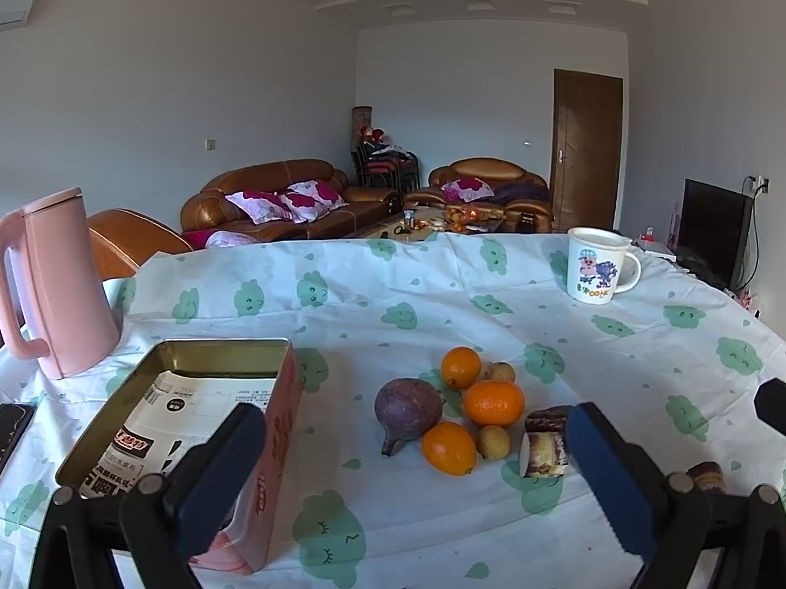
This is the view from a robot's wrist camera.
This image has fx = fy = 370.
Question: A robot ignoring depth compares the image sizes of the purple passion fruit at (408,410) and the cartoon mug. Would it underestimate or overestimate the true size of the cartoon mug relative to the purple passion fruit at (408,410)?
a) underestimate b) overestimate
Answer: a) underestimate

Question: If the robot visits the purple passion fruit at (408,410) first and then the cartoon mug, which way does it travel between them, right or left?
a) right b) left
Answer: a) right

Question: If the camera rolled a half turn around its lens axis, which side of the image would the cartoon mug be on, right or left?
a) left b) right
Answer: a) left

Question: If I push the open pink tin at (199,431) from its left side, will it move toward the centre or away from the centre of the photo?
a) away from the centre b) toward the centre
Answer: b) toward the centre

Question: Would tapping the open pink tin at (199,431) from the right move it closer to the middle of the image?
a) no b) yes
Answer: a) no

